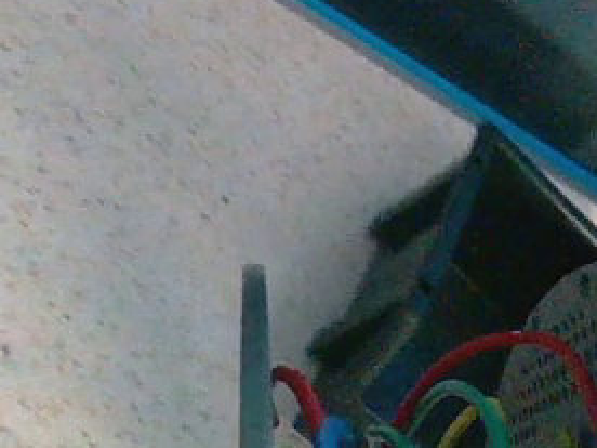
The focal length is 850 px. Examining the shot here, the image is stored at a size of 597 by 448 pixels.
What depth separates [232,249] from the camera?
39.8 cm

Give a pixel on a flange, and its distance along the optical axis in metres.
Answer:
[256,390], 0.088 metres

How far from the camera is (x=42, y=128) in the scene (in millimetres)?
365

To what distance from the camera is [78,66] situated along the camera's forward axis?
0.39 metres

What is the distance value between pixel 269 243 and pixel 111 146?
0.09 metres

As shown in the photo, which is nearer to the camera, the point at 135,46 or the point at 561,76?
the point at 135,46

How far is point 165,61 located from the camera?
0.43 meters

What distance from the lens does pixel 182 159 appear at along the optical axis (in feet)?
1.33

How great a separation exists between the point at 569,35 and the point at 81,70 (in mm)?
322

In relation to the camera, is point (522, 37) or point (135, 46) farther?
point (522, 37)

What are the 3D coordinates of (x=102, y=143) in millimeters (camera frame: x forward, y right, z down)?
(381, -89, -36)

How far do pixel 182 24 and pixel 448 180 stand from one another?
16.1 cm

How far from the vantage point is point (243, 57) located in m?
0.46

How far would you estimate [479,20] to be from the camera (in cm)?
55.1

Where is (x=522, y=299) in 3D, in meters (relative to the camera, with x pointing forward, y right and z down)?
(0.475, 0.125, 0.043)

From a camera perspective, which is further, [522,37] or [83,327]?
[522,37]

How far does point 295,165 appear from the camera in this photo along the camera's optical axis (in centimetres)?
44.9

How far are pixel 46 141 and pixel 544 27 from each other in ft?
1.10
